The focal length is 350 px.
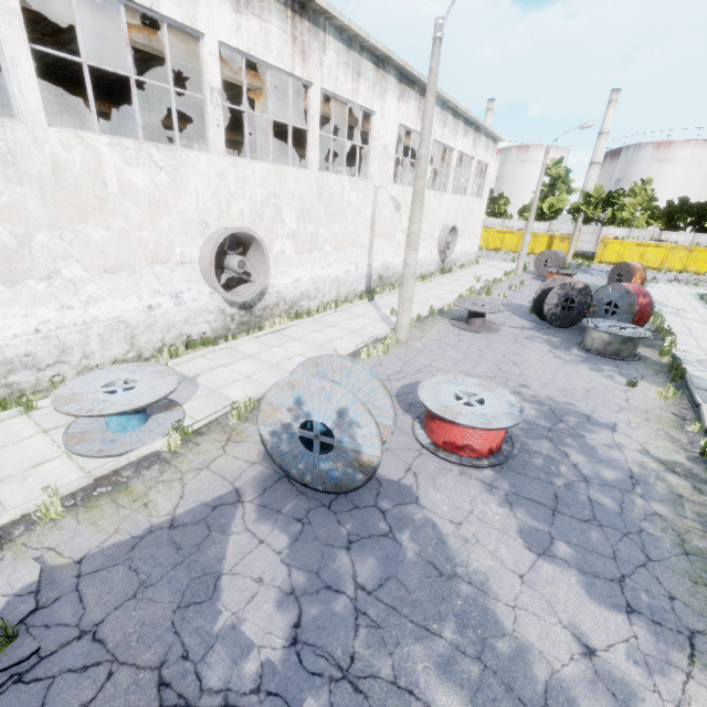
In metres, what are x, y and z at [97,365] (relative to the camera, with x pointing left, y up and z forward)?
(6.18, -0.28, 8.54)

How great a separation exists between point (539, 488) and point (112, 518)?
22.3 feet

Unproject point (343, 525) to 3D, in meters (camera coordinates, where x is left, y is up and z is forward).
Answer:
(0.15, -2.54, 5.22)

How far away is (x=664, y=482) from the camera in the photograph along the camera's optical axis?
6535mm

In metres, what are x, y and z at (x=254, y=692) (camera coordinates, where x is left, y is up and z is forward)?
(0.95, -3.25, 3.40)

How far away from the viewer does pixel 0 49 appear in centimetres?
625

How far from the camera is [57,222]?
24.3 ft

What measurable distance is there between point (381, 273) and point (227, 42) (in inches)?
457

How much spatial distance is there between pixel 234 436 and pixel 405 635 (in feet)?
14.7

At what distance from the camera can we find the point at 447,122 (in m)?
20.7

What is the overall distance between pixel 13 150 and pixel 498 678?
36.1ft

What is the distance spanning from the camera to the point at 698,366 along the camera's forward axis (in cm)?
1209

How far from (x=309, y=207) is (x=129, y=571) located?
12.2 meters

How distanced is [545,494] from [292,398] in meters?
4.61

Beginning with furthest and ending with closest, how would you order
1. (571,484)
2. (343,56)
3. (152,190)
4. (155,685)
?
(343,56) → (152,190) → (571,484) → (155,685)

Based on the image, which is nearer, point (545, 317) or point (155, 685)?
point (155, 685)

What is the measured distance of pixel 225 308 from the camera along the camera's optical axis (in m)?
11.4

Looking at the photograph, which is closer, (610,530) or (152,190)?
(610,530)

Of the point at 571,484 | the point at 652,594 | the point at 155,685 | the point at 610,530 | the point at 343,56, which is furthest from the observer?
the point at 343,56

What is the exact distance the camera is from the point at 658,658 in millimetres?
3869

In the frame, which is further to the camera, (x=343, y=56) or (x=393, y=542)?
(x=343, y=56)

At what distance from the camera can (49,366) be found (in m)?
7.95

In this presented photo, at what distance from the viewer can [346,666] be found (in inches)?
143
